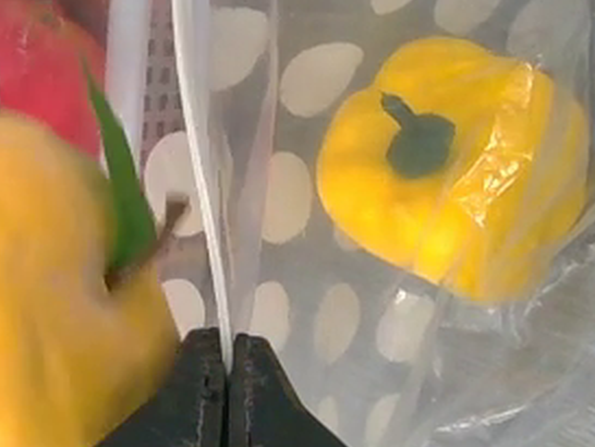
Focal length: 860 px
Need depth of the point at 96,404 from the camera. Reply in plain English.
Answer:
I'd estimate 4.5 in.
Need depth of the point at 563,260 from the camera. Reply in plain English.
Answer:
I'd estimate 12.2 in.
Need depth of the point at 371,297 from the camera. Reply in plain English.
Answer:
I'd estimate 10.9 in.
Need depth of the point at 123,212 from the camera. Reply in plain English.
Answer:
I'd estimate 5.2 in.
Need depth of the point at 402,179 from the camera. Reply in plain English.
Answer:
I'd estimate 10.0 in.
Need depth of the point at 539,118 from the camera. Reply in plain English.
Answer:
I'd estimate 10.2 in.
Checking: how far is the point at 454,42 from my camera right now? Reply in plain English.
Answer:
About 10.3 in from the camera.
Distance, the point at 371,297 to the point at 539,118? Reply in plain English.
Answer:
3.0 in
